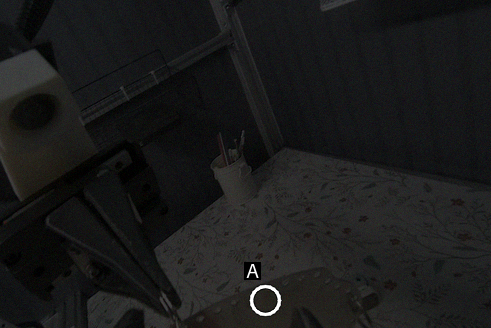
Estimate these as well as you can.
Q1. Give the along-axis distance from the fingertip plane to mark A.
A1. ~3.6 centimetres

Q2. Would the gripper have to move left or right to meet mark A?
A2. Right

